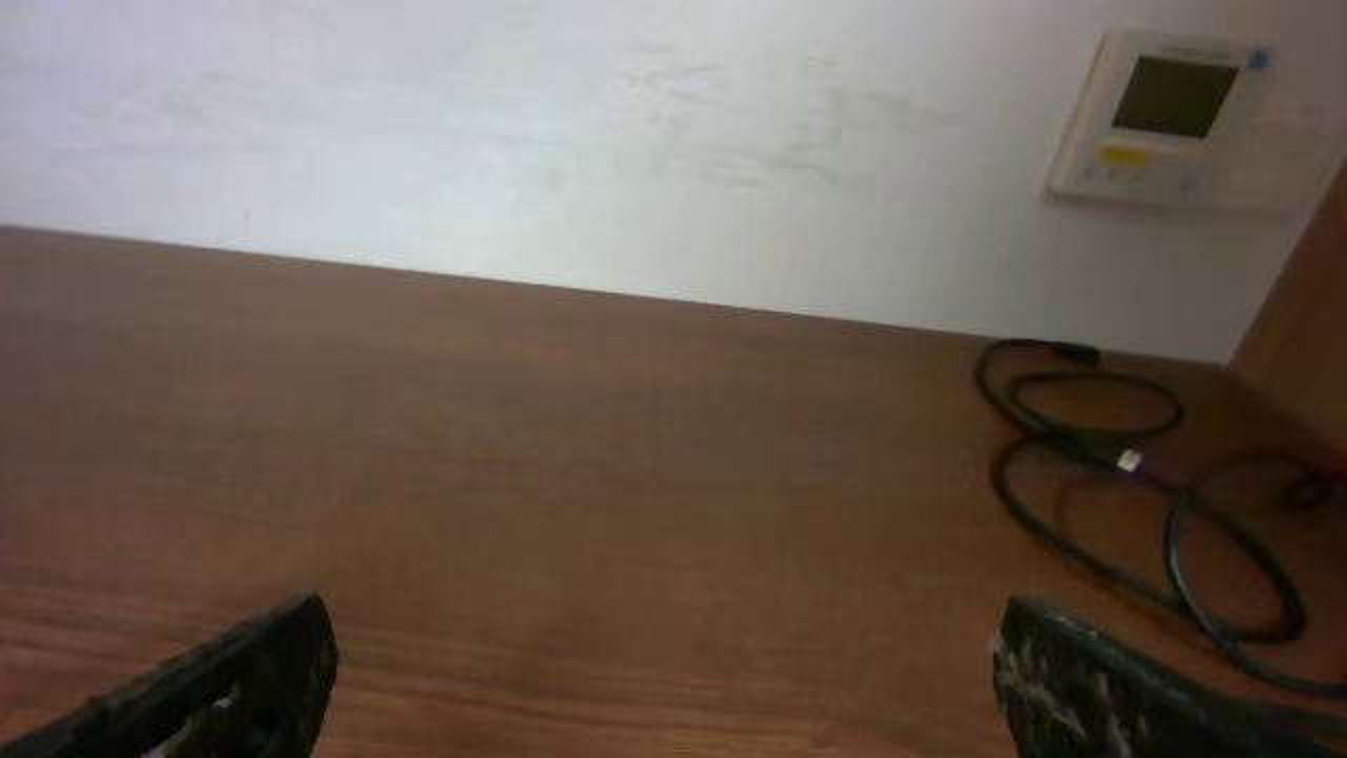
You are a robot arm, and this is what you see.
Give me the range from the camera to the small screen near (1167, 114). -> Approximately 0.53 m
What's the overall length of the small screen near (1167, 114)? -> Approximately 0.08 m
